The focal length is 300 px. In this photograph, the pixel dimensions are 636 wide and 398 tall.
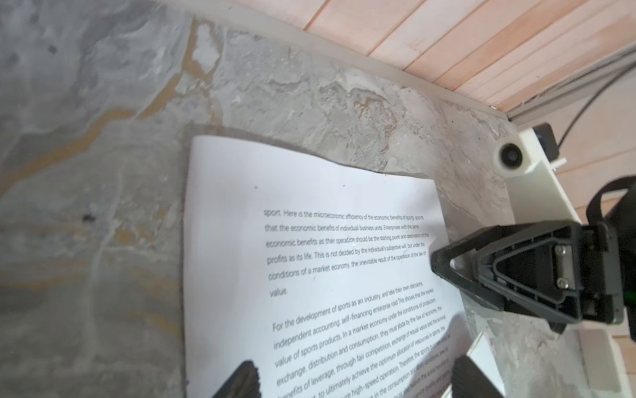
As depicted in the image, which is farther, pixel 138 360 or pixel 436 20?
pixel 436 20

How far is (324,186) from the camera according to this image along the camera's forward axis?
17.4 centimetres

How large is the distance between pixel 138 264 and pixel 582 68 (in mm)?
698

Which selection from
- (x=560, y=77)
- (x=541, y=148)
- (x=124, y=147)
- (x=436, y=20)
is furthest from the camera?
(x=560, y=77)

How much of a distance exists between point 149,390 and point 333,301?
0.081 meters

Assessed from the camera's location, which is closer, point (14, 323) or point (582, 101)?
point (14, 323)

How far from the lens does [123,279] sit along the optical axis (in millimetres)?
106

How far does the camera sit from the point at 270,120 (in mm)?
162

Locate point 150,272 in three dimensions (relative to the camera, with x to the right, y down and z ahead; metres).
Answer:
(-0.056, 0.023, 0.111)

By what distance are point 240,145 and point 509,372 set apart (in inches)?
11.77

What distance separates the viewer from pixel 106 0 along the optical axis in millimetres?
127

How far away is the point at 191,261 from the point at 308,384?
0.071 m

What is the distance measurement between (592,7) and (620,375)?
1.629 feet

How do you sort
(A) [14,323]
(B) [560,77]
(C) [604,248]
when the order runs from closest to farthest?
(A) [14,323] < (C) [604,248] < (B) [560,77]

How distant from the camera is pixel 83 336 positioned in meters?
0.096

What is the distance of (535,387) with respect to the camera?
0.946 feet

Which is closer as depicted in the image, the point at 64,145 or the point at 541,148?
the point at 64,145

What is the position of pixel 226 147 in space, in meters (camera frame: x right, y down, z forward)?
(-0.040, -0.021, 0.142)

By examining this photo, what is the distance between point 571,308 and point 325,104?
211 millimetres

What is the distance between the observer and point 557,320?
188mm

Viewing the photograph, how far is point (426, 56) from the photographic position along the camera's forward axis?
0.321 metres

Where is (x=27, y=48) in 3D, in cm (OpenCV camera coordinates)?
(-9.0, -4.4, 10.8)

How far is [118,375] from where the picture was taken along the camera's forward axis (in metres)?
0.098
